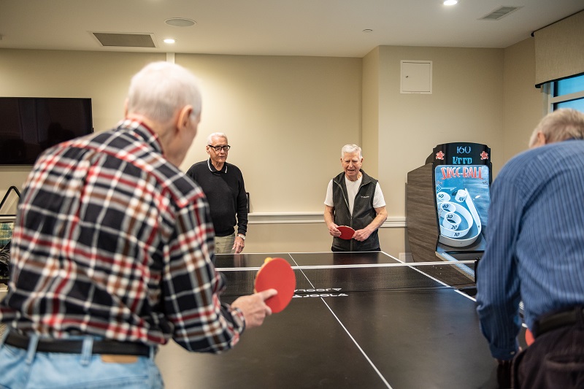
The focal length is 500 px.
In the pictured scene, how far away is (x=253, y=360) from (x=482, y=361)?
31.3 inches

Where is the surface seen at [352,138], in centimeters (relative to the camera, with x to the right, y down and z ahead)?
(80, -74, 656)

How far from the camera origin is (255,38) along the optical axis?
18.2 feet

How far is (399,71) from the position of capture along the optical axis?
19.5ft

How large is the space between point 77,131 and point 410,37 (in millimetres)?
4090

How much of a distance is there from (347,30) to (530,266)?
14.4ft

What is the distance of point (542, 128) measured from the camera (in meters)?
1.51

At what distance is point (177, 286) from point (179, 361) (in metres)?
0.83

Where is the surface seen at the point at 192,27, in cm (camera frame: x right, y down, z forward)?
(-102, -172, 512)

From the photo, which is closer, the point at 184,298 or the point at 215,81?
the point at 184,298

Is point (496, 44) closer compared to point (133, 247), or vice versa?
point (133, 247)

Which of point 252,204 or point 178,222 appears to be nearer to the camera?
point 178,222

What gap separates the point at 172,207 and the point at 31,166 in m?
6.01

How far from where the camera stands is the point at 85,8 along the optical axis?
179 inches

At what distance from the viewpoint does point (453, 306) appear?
236 centimetres

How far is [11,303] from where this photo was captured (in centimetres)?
104

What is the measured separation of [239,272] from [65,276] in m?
2.08

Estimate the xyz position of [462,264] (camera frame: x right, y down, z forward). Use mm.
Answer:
(1101, 453, 3223)

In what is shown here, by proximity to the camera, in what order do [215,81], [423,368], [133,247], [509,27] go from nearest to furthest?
[133,247]
[423,368]
[509,27]
[215,81]

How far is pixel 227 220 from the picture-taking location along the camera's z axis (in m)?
4.29

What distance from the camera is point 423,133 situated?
6047 millimetres

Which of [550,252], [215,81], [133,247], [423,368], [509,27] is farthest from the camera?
[215,81]

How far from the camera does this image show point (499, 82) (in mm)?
6227
